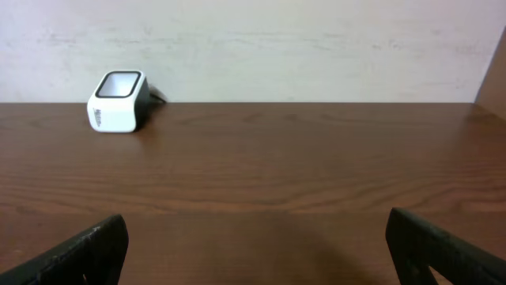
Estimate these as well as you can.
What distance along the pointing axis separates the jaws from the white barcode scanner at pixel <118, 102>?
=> 37.4 cm
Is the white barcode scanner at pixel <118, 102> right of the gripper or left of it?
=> Left
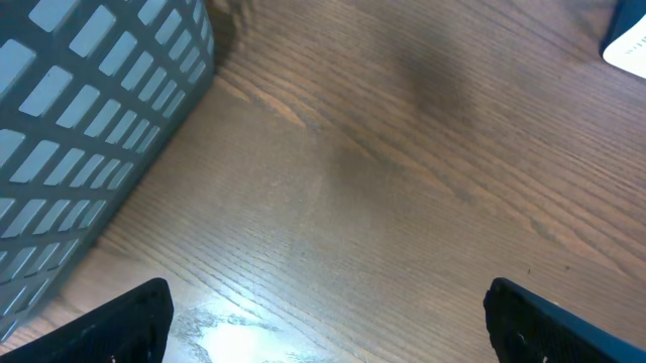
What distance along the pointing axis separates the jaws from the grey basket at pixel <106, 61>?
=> 11.7 cm
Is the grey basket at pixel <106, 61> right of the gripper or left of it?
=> Left
